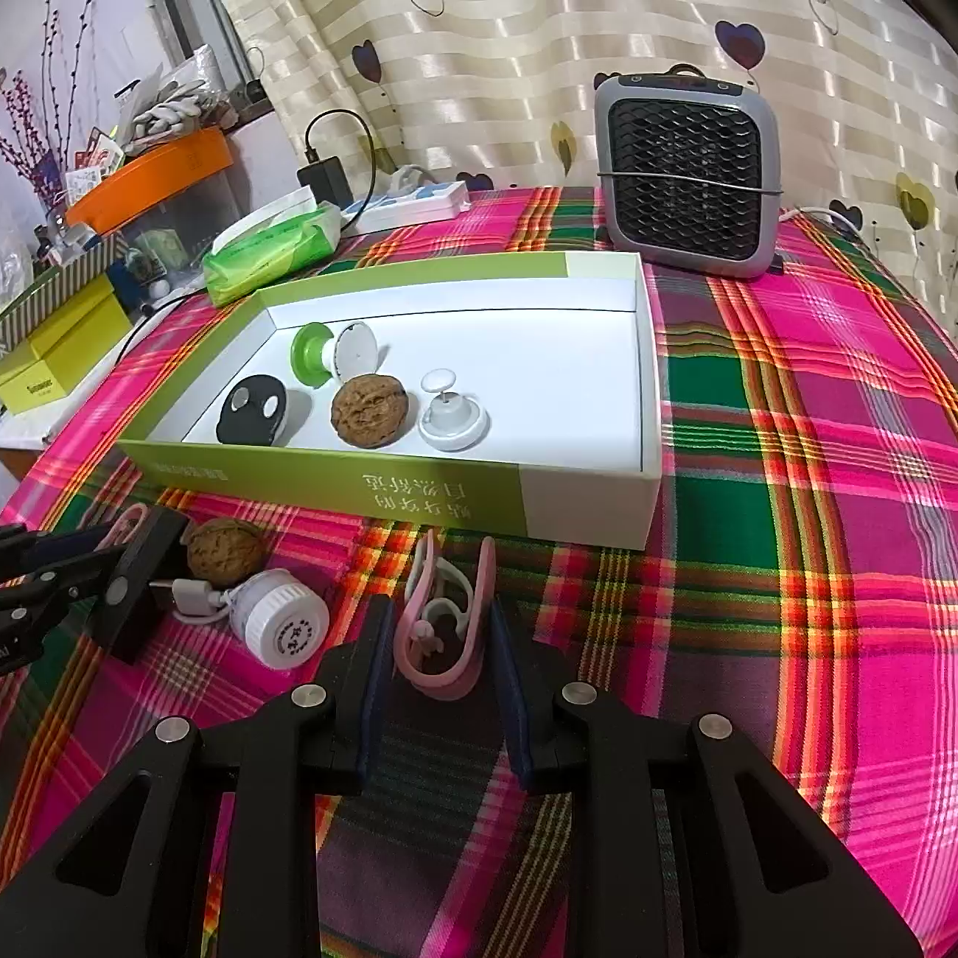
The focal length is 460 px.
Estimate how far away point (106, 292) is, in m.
0.427
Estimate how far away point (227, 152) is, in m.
0.488
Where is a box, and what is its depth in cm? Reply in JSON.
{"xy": [548, 337], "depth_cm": 20.9}
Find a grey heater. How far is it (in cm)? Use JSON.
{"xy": [687, 147], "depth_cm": 17.3}
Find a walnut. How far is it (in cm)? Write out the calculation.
Pixel: (368, 413)
Endpoints: (332, 405), (405, 416)
Size in the image = sqrt((405 - 332)^2 + (416 - 405)^2) = 74 px
Actual size ≈ 3.0 cm
Depth = focal length * actual size / size in the image = 460 * 3.0 / 74 = 18.6 cm
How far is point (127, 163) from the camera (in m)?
0.368
